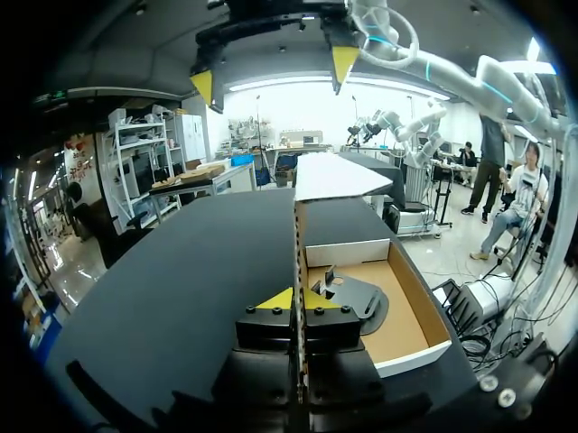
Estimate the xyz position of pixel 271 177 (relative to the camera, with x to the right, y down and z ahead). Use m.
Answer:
(-0.586, -1.047, 4.226)

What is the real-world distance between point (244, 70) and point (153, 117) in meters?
2.426

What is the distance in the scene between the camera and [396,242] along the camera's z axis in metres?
0.355

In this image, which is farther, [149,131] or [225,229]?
[149,131]

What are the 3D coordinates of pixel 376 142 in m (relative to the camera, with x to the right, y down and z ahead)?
(1.792, -1.846, 3.788)

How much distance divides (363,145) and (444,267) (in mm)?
3335

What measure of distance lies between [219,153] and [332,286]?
4.687 meters

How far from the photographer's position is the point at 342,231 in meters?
0.413

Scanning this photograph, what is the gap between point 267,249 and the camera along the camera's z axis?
374 mm

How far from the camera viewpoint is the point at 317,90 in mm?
3790

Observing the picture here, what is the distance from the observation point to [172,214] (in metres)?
2.906

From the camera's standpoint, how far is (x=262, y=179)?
4.041 meters

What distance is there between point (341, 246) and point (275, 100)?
4.847m

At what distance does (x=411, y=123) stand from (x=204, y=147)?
4.214m

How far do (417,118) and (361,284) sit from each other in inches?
54.84

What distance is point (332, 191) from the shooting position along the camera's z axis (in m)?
0.078

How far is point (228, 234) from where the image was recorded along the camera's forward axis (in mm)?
441

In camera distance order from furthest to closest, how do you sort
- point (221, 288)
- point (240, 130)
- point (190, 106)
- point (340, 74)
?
1. point (240, 130)
2. point (190, 106)
3. point (221, 288)
4. point (340, 74)

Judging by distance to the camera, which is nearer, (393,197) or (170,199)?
(393,197)

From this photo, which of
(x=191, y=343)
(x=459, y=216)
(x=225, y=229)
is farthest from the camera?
(x=459, y=216)

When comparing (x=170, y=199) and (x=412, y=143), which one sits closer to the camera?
(x=412, y=143)

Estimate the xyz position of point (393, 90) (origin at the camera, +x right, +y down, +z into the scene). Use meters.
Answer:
(2.415, -3.341, 3.471)

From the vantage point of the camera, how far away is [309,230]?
43.3 cm
